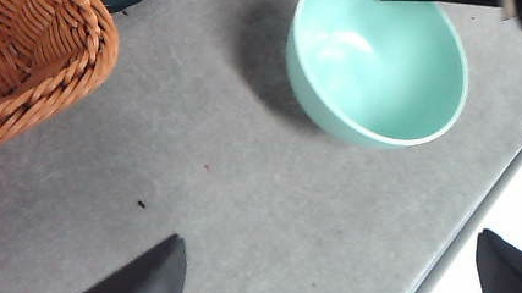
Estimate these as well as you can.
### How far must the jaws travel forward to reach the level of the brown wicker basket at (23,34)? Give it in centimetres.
18.8

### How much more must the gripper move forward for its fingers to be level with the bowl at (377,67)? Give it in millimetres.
283

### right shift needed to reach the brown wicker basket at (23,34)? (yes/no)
no

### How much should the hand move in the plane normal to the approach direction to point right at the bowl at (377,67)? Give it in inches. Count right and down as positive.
(1.2, 1.5)

